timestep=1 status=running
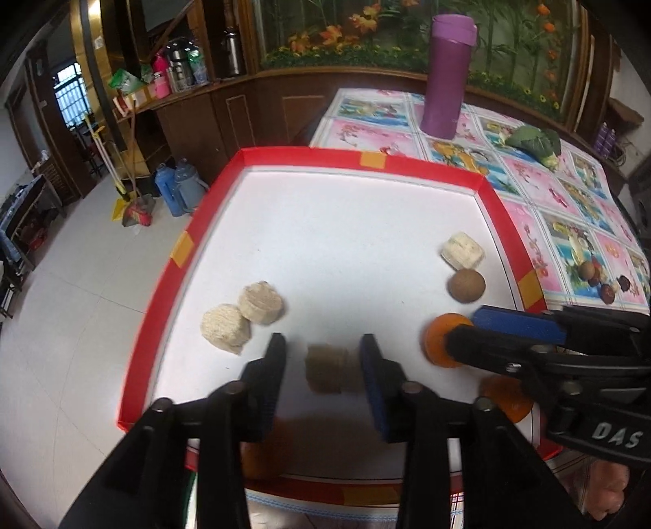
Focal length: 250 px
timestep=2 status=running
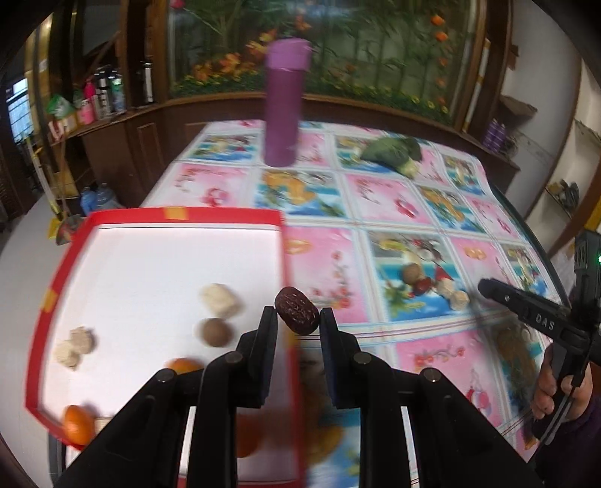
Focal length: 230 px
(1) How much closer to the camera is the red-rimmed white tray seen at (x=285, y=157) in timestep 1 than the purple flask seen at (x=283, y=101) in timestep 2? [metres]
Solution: 0.062
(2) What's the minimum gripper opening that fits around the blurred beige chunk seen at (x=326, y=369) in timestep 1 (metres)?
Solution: 0.019
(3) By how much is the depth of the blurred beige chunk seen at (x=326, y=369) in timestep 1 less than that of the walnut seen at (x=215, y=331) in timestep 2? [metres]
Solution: 0.041
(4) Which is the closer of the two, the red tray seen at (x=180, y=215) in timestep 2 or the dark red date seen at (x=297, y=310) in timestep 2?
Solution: dark red date
